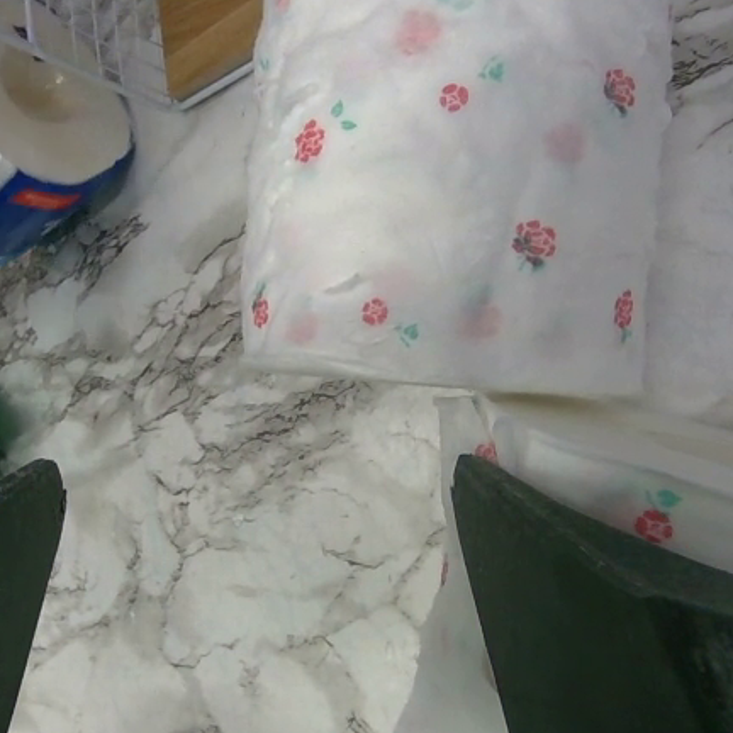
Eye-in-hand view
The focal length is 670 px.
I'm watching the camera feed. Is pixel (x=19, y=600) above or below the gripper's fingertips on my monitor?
Below.

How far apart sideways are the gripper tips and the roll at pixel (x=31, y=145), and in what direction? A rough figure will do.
112 millimeters to the left.

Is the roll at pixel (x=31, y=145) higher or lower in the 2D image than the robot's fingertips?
Higher.

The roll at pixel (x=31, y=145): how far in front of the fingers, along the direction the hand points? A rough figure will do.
211 millimeters.

